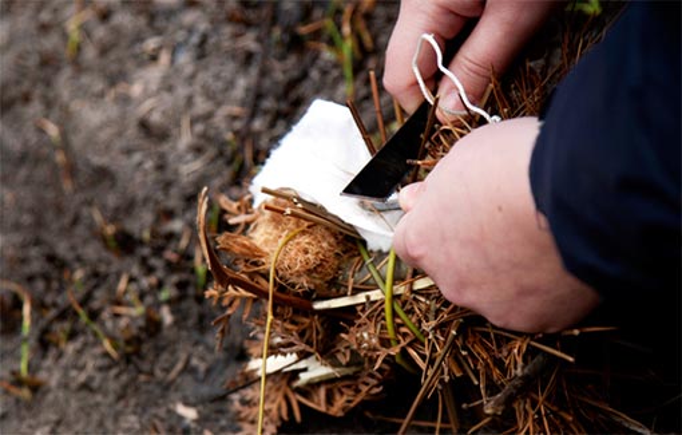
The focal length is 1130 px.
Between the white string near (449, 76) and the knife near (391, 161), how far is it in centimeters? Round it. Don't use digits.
Five centimetres.
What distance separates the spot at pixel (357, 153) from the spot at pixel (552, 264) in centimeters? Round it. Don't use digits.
Fifteen centimetres.
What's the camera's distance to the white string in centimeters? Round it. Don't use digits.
Fifty-seven centimetres.
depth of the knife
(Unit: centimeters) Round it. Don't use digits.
Fifty-seven centimetres.
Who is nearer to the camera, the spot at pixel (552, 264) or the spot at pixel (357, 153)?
The spot at pixel (552, 264).
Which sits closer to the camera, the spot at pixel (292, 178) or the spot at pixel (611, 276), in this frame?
The spot at pixel (611, 276).
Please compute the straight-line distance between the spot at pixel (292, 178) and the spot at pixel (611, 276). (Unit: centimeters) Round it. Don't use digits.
Nineteen centimetres.
